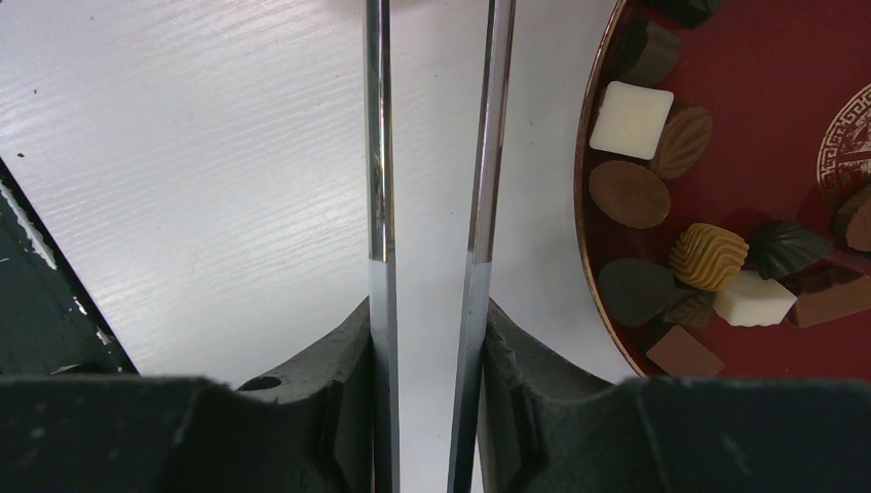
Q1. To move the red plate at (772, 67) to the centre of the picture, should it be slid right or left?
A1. left

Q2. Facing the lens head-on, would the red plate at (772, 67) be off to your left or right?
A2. left

